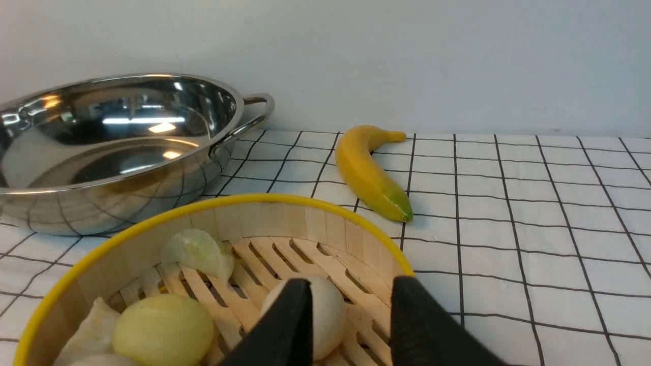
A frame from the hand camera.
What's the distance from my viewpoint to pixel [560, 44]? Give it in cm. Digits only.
50.6
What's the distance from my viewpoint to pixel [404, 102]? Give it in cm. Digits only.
57.0
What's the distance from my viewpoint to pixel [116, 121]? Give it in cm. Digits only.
56.6
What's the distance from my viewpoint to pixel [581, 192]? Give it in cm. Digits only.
45.8
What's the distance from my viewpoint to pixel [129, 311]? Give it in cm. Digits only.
25.9
